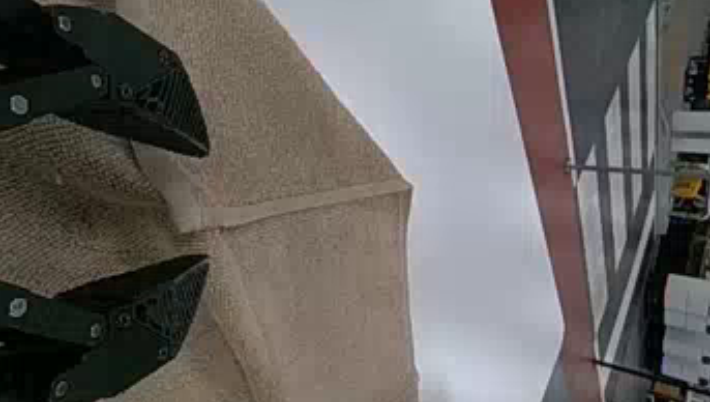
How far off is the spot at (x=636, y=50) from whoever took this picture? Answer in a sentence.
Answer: From where the picture was taken, the spot at (x=636, y=50) is about 467.9cm away.
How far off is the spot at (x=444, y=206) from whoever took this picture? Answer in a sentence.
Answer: From where the picture was taken, the spot at (x=444, y=206) is about 41.6cm away.
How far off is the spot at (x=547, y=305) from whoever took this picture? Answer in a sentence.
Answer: From where the picture was taken, the spot at (x=547, y=305) is about 69.1cm away.
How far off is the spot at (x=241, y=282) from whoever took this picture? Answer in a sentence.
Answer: From where the picture was taken, the spot at (x=241, y=282) is about 24.0cm away.
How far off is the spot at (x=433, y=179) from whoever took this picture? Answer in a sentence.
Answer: From where the picture was taken, the spot at (x=433, y=179) is about 39.6cm away.
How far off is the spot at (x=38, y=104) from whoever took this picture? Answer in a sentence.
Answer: From where the picture was taken, the spot at (x=38, y=104) is about 11.4cm away.
